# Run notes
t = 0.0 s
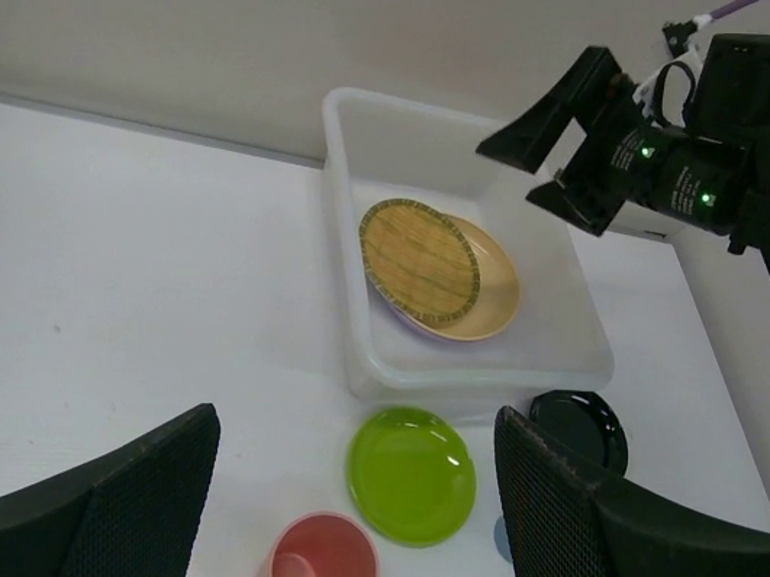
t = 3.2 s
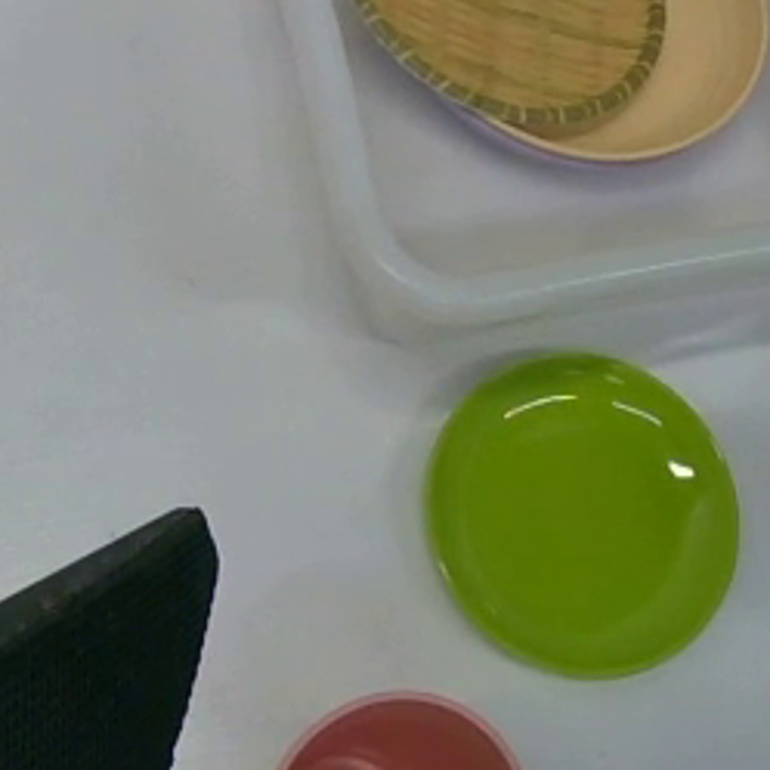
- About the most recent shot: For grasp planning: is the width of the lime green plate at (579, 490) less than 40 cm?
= Yes.
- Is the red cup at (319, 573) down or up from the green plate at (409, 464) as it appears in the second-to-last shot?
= down
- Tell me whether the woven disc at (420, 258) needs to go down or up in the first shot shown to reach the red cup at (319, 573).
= down
